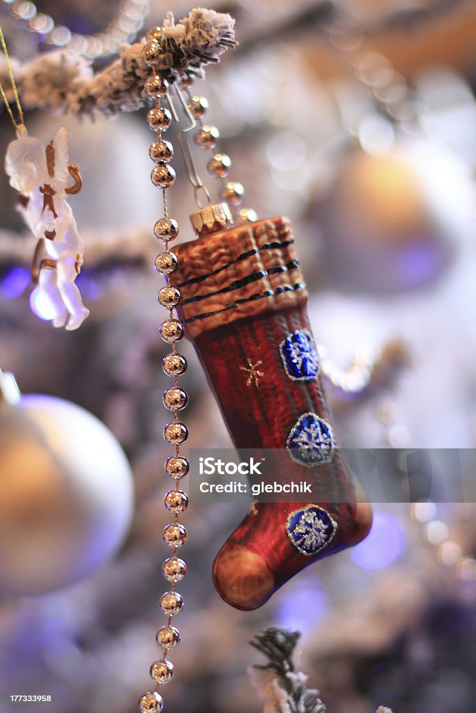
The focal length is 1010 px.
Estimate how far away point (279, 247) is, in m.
0.295
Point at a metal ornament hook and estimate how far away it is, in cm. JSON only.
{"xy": [187, 151], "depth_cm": 32.0}
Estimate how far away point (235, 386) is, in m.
0.299
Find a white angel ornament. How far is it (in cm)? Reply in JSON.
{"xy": [51, 220], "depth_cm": 31.6}
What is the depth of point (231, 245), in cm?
29.0
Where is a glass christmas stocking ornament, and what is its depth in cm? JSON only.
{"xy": [265, 397], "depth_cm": 29.8}
